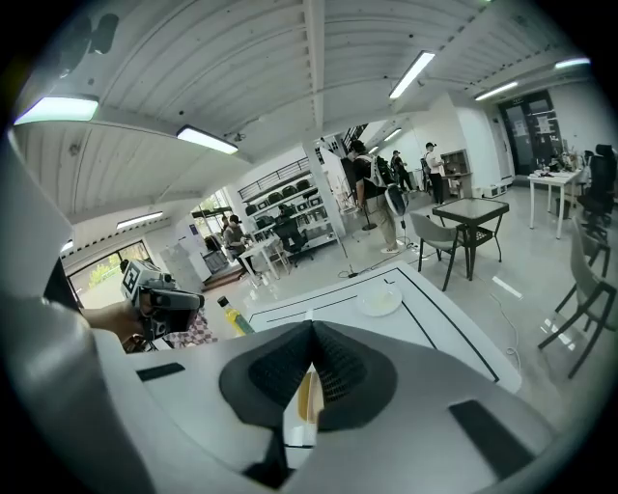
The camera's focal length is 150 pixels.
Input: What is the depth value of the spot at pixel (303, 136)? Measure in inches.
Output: 129.4 in, roughly.
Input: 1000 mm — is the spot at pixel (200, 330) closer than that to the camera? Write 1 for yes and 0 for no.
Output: 0
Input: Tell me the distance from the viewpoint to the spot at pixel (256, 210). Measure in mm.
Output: The spot at pixel (256, 210) sits about 3576 mm away.
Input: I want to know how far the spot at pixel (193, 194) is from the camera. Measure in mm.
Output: 3555 mm or so.
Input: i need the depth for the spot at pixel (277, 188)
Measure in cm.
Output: Roughly 347.9 cm.
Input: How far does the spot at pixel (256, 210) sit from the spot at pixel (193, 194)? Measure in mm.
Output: ~2214 mm
